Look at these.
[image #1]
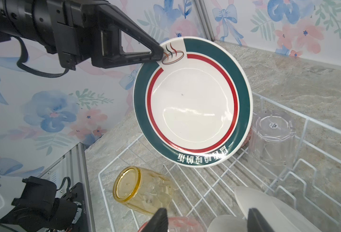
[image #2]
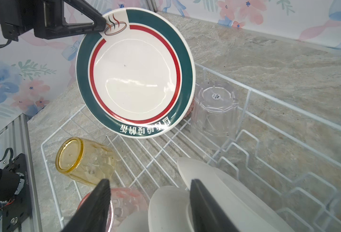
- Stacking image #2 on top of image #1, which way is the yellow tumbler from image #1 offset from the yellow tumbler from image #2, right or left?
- right
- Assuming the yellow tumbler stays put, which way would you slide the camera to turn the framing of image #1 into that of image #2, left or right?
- right
